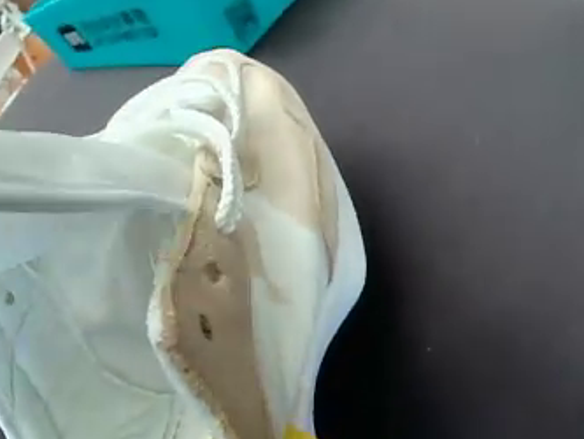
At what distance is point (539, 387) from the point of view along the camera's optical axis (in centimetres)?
15.7

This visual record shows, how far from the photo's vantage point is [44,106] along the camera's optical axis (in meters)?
0.487

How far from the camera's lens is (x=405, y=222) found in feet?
0.741

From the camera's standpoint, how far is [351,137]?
0.268 m

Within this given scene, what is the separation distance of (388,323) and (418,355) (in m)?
0.025

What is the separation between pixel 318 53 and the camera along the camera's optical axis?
32.6 centimetres

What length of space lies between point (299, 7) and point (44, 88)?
0.466m

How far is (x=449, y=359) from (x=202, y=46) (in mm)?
345

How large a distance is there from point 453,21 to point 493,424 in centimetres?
34.7

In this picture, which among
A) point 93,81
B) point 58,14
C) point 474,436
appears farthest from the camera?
point 93,81

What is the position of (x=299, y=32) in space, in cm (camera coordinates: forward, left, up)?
(35.2, -1.0, 19.7)

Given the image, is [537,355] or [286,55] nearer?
[537,355]

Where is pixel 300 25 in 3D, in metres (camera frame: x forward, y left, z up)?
(0.359, -0.012, 0.210)

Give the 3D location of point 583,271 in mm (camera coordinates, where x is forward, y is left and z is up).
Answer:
(178, -184, -22)

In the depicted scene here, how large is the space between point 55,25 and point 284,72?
34.6 centimetres

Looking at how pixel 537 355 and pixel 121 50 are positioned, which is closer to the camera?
pixel 537 355

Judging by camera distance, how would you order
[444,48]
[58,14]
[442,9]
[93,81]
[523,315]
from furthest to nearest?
[93,81] → [58,14] → [442,9] → [444,48] → [523,315]

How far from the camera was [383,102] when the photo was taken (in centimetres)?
27.7

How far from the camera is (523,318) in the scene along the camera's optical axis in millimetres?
178

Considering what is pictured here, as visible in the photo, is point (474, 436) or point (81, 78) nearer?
point (474, 436)

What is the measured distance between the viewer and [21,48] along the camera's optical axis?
1214mm

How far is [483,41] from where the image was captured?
286mm
